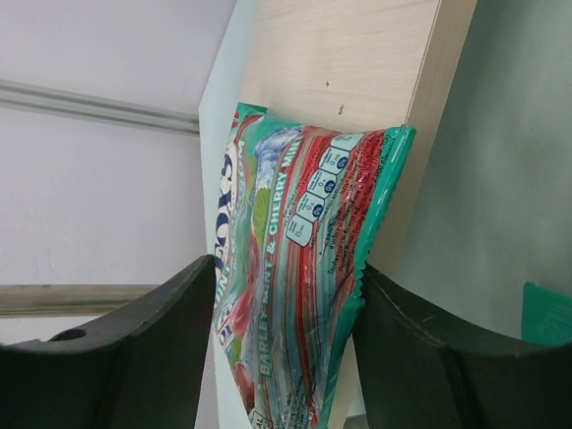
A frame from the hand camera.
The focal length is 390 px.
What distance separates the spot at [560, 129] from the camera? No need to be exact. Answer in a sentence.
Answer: The camera is 0.14 m from the spot at [560, 129].
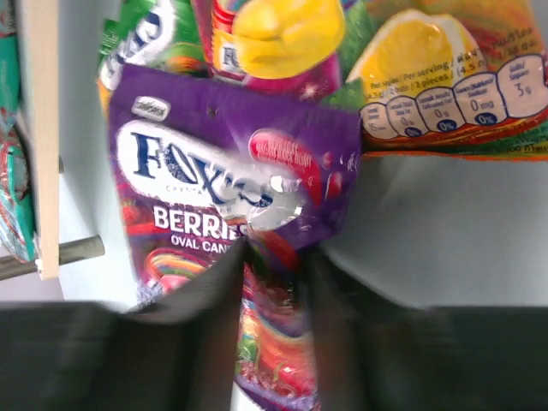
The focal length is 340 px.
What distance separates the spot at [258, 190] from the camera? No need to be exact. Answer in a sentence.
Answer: The camera is 0.11 m from the spot at [258, 190].
